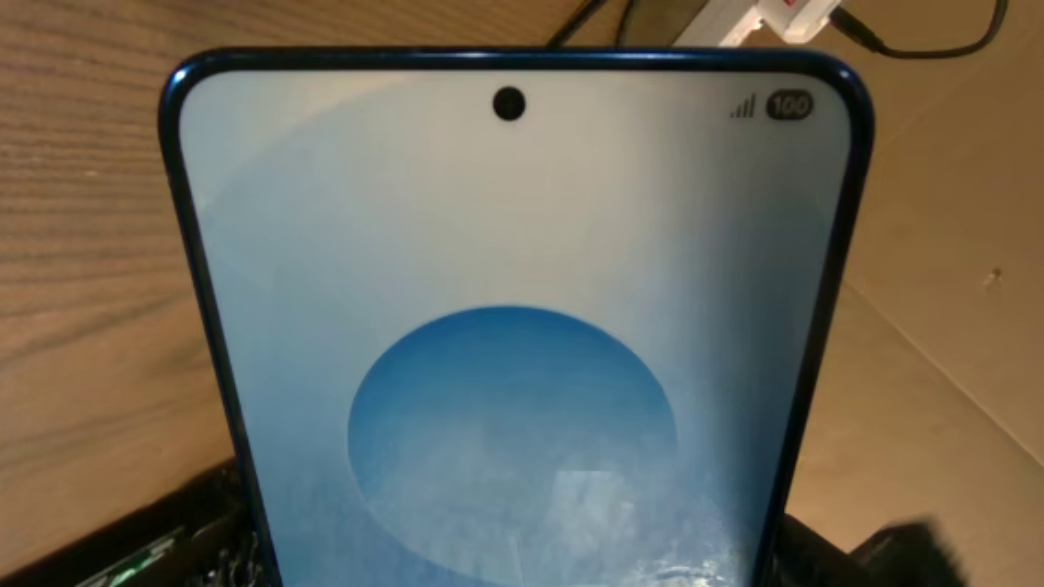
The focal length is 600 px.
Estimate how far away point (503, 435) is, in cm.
7.7
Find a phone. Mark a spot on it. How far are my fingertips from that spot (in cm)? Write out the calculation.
Where the fingertips would meet: pixel (514, 543), depth: about 9.5 cm
Phone: pixel (518, 238), depth: about 6.7 cm
Forward = object depth - fingertip depth = 6.7 - 9.5 = -2.8 cm
Right of the fingertips: about 0.1 cm
Down from the fingertips: about -4.4 cm
Total distance = sqrt(forward^2 + right^2 + down^2) = sqrt((-2.8)^2 + 0.1^2 + (-4.4)^2) = 5.2 cm
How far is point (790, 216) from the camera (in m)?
0.065
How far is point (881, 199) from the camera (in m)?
0.748
